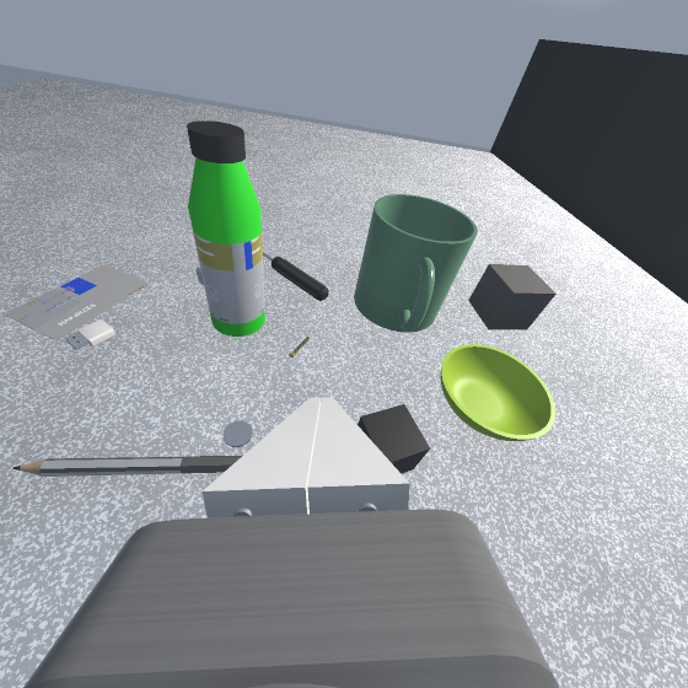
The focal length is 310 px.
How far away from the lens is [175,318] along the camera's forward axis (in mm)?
263

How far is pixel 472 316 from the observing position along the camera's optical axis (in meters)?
0.333

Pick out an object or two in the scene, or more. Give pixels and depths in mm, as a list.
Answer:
- plug (91, 334): 229 mm
- pencil (129, 466): 170 mm
- bolt (293, 353): 251 mm
- block (396, 436): 183 mm
- bottle (226, 227): 191 mm
- coin (237, 434): 200 mm

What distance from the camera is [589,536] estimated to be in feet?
0.632

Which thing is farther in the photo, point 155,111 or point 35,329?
point 155,111

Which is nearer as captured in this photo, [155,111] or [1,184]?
[1,184]

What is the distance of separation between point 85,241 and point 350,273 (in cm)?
27.9

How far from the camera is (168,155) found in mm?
509

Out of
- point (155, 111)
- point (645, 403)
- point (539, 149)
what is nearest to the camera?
point (645, 403)

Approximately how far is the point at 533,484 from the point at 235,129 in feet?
0.965

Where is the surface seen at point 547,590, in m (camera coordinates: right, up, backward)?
(0.112, -0.136, -0.169)

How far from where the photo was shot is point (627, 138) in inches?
20.74

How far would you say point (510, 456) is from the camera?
0.223 m

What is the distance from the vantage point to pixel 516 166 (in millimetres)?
796

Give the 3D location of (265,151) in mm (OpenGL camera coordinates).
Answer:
(-152, 375, -599)

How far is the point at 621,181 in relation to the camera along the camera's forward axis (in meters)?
0.533

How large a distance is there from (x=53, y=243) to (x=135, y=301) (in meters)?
0.129

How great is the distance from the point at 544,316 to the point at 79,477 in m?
0.435
